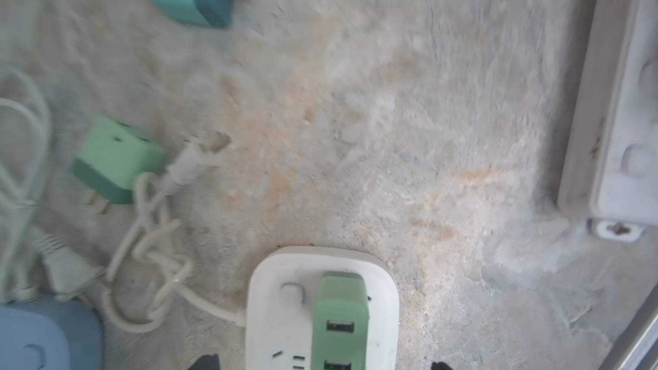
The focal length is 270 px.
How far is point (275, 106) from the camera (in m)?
0.194
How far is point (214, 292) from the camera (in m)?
0.207
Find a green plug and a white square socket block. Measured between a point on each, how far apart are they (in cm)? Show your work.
Green plug: at (342, 311), depth ≈ 12.4 cm
White square socket block: at (288, 274), depth ≈ 17.1 cm
Offset in the image plane ≈ 3.2 cm
Depth offset = 17.1 - 12.4 = 4.7 cm
Straight-line distance = sqrt(offset in the image plane^2 + depth offset^2) = sqrt(3.2^2 + 4.7^2) = 5.7 cm
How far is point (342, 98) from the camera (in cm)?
18.9
